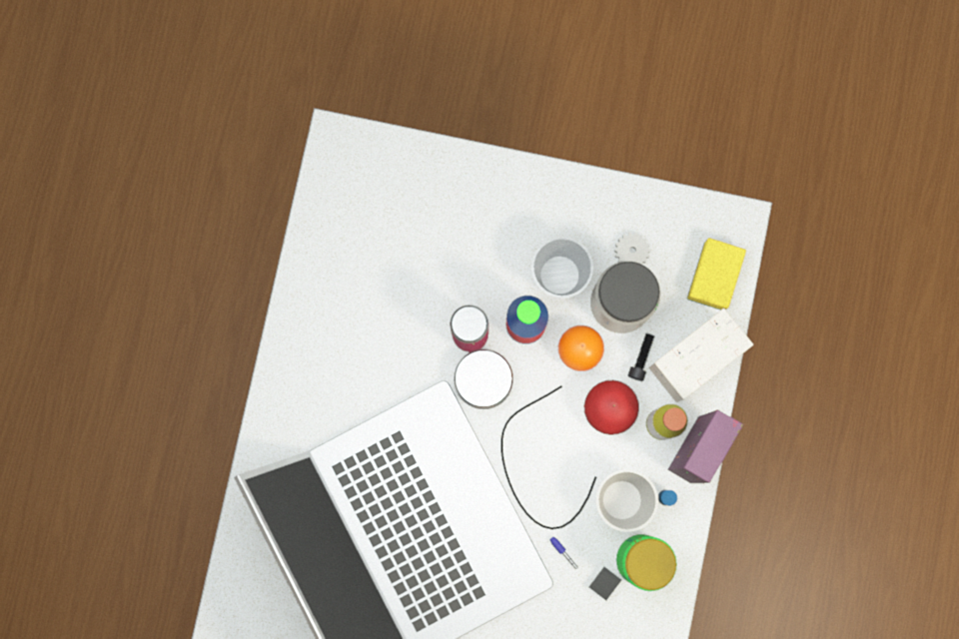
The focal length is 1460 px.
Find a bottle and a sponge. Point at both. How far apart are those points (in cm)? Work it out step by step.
Bottle: pixel (526, 319), depth ~ 195.1 cm
Sponge: pixel (716, 274), depth ~ 207.0 cm
Offset in the image plane ~ 28.2 cm
Depth offset = 207.0 - 195.1 = 11.9 cm
Straight-line distance = sqrt(offset in the image plane**2 + depth offset**2) = sqrt(28.2**2 + 11.9**2) = 30.6 cm
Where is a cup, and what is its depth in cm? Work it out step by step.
Pixel: (626, 500)
Opposite edges: (599, 486), (655, 514)
Size in the image = sqrt((655 - 599)**2 + (514 - 486)**2) = 63 px
True size ~ 9.1 cm
Depth = focal length * true size / size in the image = 1460 * 9.1 / 63 = 210.9 cm
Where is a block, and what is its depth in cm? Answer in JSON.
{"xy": [604, 583], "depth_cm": 204.3}
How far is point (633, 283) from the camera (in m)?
1.980
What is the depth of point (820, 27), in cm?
298.4
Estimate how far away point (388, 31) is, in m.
2.988
